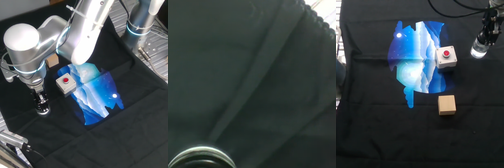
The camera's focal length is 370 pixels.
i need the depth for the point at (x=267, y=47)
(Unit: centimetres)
35.7 cm
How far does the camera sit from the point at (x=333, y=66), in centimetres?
36.5 cm
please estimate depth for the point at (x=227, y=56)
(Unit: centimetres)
35.2 cm
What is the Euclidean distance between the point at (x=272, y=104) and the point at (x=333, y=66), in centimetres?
6.9 cm
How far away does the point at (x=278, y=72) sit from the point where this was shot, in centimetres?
35.8 cm
